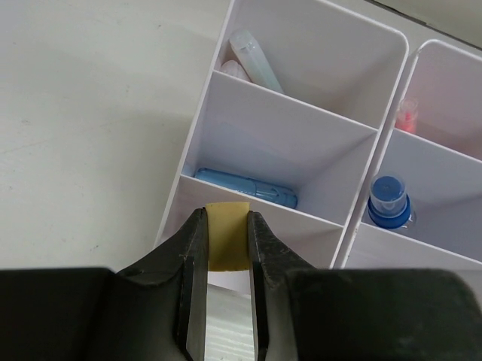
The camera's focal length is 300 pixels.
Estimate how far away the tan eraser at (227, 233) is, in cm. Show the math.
Actual span: about 3.2 cm
Opposite edges: (227, 202), (227, 271)
Span in the image = 271 - 202 = 69 px
Distance = focal length * actual span / span in the image = 300 * 3.2 / 69 = 13.9 cm
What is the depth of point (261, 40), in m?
0.172
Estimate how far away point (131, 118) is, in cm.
25.0
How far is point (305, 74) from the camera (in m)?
0.188
